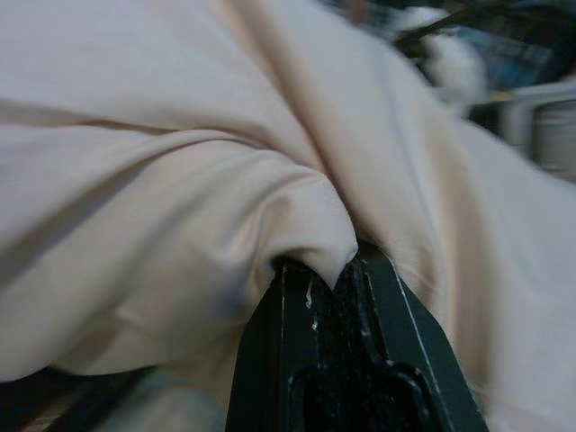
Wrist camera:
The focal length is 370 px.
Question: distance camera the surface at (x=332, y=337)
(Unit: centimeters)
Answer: The camera sees the surface at (x=332, y=337) at a depth of 6.6 centimeters.

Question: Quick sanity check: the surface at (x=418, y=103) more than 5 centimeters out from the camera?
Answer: yes

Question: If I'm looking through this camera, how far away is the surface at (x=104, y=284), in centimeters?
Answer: Measured from the camera, the surface at (x=104, y=284) is 8.1 centimeters away.

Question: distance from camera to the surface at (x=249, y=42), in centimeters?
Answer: Measured from the camera, the surface at (x=249, y=42) is 10.2 centimeters away.

